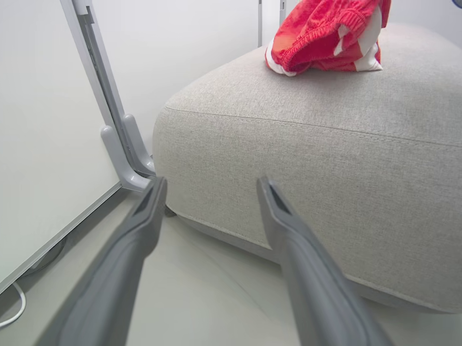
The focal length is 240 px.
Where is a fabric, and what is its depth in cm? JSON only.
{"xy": [326, 36], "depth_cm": 27.7}
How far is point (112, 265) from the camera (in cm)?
6.5
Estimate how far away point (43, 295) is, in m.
0.490
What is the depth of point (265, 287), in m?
0.465
